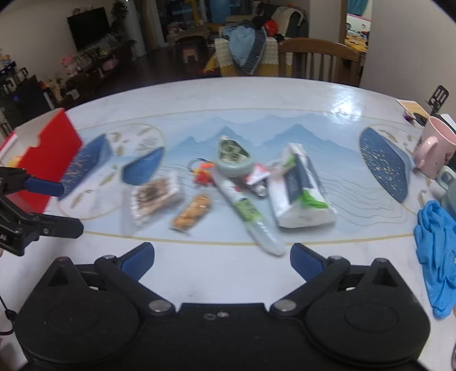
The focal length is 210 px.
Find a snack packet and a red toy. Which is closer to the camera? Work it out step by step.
Snack packet: pixel (194, 213), depth ≈ 25.3 cm
Red toy: pixel (204, 174), depth ≈ 29.1 cm
Comparison: 25.3 < 29.1
Closer to the camera: snack packet
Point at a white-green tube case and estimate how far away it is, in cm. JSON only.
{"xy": [248, 217], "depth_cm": 23.8}
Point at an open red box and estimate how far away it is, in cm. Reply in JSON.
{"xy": [48, 160], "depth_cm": 31.1}
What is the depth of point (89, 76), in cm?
231.4
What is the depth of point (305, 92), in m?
0.445
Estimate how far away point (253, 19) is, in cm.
165.7
